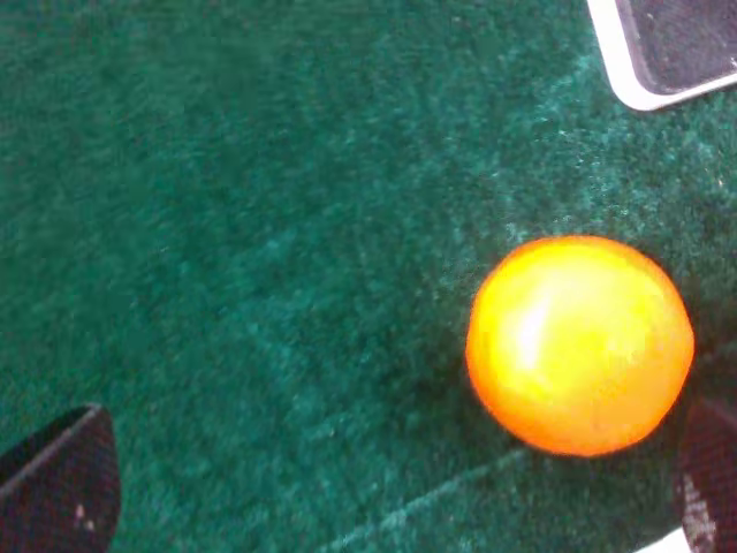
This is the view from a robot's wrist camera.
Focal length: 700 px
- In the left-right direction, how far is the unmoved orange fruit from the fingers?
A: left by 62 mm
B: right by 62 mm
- B
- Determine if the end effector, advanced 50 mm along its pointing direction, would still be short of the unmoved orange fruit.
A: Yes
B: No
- A
